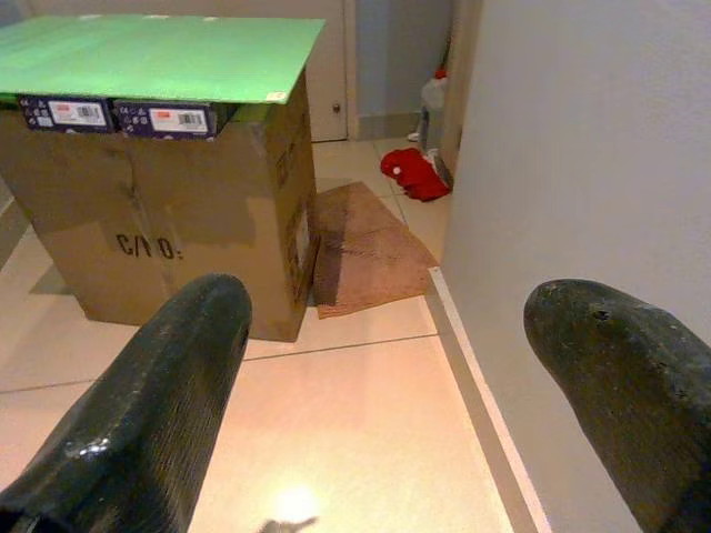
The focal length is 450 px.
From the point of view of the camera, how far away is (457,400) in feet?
2.835

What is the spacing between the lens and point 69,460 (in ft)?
0.176

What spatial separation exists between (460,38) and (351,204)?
0.518 meters

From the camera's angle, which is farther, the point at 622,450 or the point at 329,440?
the point at 329,440

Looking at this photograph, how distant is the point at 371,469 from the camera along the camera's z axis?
77.4 cm

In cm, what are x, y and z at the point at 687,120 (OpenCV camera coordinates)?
(25.3, -10.7, 34.5)

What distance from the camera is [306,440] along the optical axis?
2.665 feet

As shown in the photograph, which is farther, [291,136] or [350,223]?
[350,223]

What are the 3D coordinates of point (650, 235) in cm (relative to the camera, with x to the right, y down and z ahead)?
(25.6, -2.1, 39.0)

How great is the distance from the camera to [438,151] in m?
1.376

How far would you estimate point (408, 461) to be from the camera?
2.564 ft

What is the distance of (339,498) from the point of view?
0.742 m

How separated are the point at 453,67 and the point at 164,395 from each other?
1.264 meters

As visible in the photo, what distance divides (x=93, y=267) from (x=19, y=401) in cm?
29.0

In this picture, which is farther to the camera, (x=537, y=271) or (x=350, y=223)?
(x=350, y=223)

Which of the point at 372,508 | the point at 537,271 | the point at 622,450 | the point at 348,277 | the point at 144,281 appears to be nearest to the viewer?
the point at 622,450

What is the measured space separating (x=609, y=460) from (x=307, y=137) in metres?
0.903

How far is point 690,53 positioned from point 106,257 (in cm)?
94.3

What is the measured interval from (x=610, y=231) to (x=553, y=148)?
0.435 ft

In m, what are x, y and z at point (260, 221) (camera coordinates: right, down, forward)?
(-0.162, -0.066, 0.767)

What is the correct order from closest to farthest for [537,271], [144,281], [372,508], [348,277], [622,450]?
[622,450]
[537,271]
[372,508]
[144,281]
[348,277]

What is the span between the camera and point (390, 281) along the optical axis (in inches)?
42.84

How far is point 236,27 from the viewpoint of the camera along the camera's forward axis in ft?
2.846
